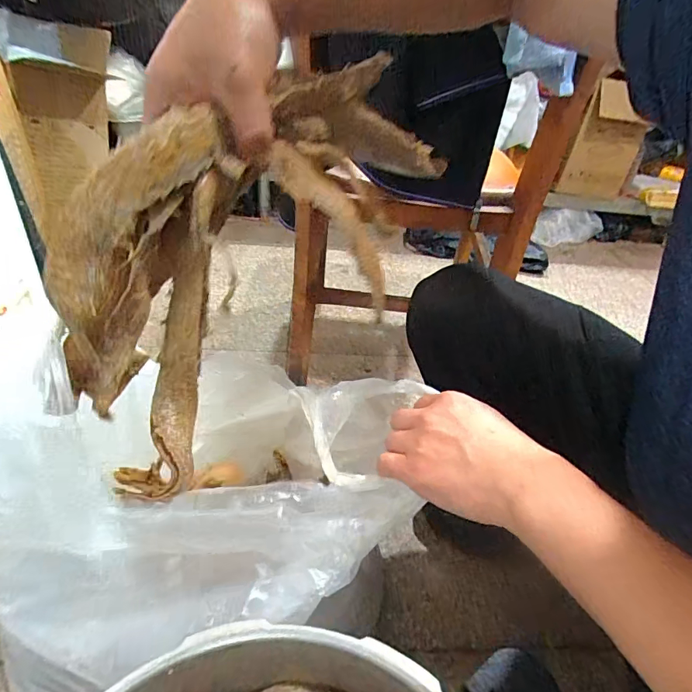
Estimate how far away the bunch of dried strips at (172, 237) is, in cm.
33.9
